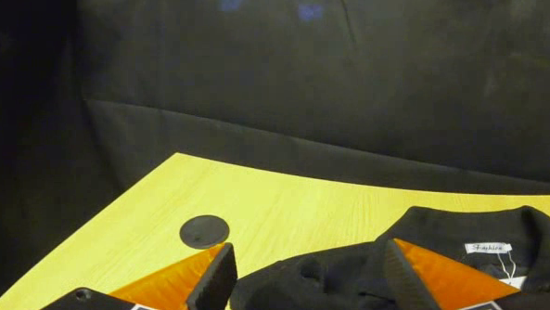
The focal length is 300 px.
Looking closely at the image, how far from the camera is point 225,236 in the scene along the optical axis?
278 millimetres

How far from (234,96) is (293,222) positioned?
30.6cm

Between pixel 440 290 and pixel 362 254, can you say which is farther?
pixel 362 254

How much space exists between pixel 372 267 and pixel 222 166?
0.809ft

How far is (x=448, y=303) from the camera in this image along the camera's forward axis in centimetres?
7.7

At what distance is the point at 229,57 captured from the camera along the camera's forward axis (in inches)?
18.88

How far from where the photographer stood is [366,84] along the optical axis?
40.0 centimetres

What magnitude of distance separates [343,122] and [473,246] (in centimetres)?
28.8

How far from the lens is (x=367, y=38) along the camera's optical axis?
36.5cm

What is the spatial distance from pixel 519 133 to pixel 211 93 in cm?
53.1

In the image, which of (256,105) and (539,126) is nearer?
(539,126)

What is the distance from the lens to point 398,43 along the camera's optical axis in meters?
0.347

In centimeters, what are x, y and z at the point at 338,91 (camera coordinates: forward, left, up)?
(42.4, -9.6, 10.8)

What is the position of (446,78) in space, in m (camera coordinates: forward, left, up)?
(0.339, -0.234, 0.113)

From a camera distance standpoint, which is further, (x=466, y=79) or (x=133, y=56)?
(x=133, y=56)

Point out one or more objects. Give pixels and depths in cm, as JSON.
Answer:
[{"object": "small white neck label", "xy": [489, 248], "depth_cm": 21.5}]

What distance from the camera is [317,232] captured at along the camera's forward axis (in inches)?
10.87

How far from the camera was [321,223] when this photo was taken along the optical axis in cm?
28.8
